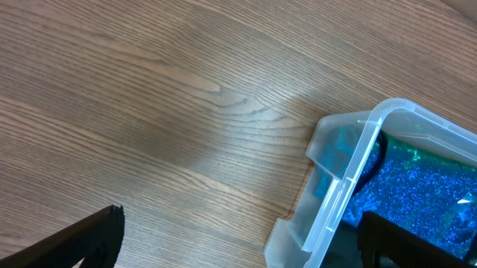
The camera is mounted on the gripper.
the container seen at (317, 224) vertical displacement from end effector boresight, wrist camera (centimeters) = down 11.1
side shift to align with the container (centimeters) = right 7.6
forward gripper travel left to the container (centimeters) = 10.3
